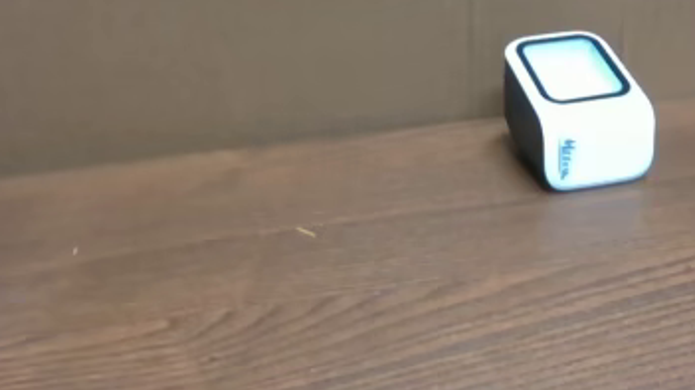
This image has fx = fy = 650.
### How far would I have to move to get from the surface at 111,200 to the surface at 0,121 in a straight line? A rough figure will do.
17 cm

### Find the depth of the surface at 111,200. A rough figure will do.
56 cm

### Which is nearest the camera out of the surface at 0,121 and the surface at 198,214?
the surface at 198,214

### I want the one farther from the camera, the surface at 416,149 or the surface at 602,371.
the surface at 416,149

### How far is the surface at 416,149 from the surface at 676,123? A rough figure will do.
24 cm

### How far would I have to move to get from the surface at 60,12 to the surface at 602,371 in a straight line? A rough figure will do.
53 cm

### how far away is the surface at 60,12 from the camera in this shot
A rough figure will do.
59 cm

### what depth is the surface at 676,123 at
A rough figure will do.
58 cm

